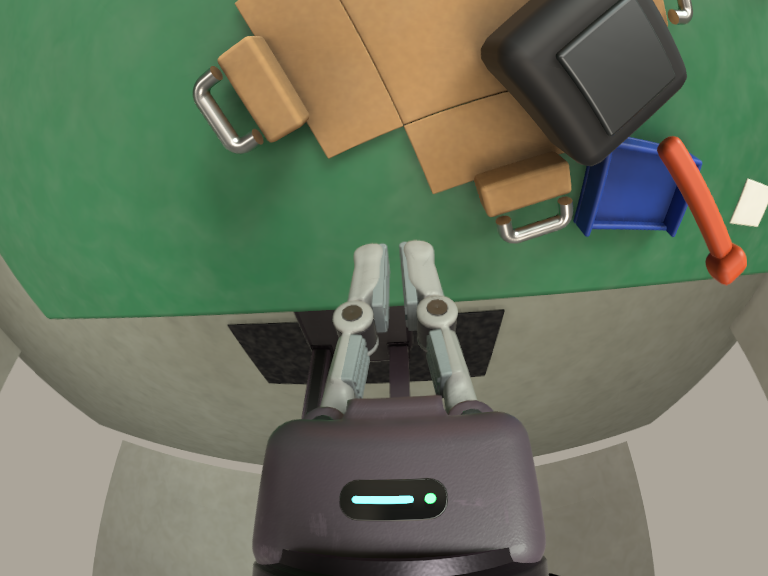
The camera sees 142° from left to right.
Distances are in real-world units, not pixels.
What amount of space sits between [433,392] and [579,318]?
1190 millimetres

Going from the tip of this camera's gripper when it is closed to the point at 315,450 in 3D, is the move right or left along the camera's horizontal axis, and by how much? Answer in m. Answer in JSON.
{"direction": "left", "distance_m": 0.018}

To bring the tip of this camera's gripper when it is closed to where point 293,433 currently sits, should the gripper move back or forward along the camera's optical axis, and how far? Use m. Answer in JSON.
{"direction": "back", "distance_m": 0.063}

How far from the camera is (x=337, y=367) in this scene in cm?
8.3

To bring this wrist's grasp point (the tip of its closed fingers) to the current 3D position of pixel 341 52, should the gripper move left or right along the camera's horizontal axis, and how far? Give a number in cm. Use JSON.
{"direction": "left", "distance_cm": 3.2}

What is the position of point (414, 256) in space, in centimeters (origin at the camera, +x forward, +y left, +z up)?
(11.3, -1.1, 1.2)

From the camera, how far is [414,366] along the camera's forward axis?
1940mm

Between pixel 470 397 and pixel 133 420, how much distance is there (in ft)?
19.50

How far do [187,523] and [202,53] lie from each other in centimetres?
745.2

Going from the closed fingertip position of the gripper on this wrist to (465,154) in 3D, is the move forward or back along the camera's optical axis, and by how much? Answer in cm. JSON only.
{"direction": "forward", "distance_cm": 8.8}

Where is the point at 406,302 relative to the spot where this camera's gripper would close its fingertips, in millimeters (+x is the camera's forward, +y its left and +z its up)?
(-21, -3, -10)

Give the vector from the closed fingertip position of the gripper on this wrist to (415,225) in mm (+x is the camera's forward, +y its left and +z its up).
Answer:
(139, -23, 48)

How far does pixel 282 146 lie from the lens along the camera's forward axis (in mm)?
208

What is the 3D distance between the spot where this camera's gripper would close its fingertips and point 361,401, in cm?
6.3

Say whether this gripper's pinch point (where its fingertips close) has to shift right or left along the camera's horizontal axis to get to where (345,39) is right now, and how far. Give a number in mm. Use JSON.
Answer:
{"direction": "left", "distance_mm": 29}

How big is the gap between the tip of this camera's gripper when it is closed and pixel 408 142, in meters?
0.14

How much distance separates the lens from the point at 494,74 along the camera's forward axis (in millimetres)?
149

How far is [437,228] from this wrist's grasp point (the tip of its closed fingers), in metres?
0.15

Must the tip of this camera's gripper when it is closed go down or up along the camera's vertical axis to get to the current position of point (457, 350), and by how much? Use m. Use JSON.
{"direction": "down", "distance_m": 0.023}

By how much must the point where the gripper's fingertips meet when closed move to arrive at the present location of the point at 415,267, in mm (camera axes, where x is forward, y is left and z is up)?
(-11, -7, 2)
